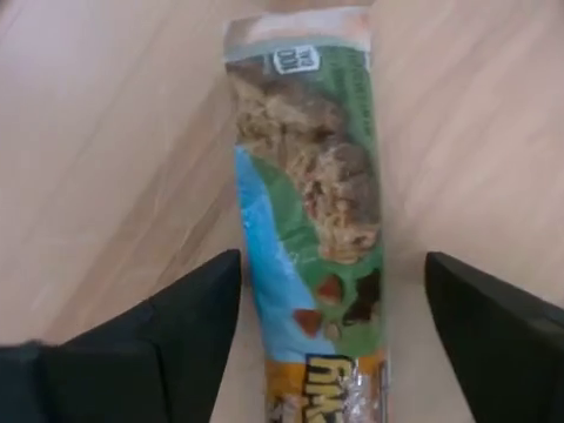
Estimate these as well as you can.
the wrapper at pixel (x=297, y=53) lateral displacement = 0.011 m to the left
